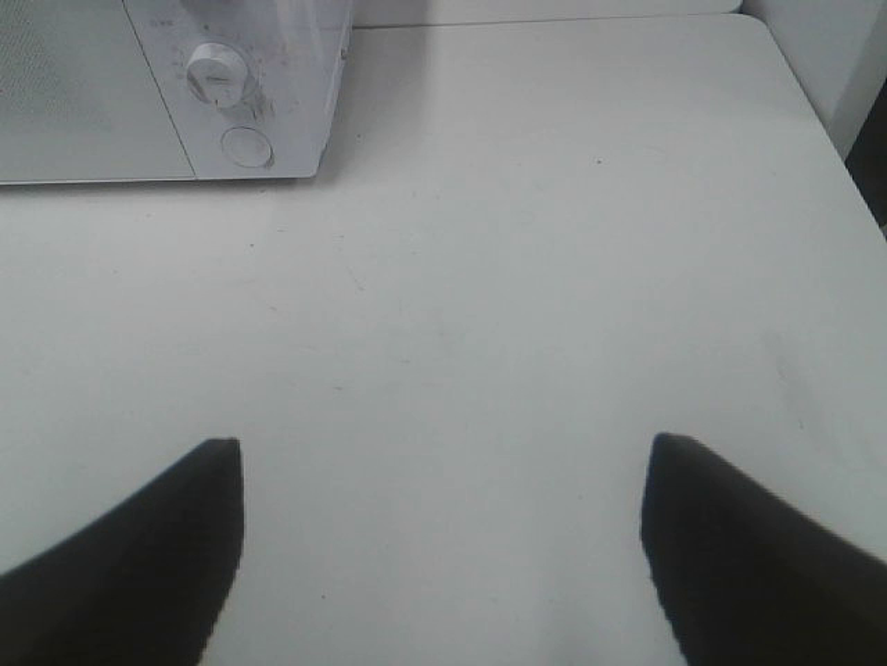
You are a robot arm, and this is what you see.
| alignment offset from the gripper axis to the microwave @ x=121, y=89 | Left 208 mm; up 41 mm |
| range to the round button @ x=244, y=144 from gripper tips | 435 mm |
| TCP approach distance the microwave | 395 mm |
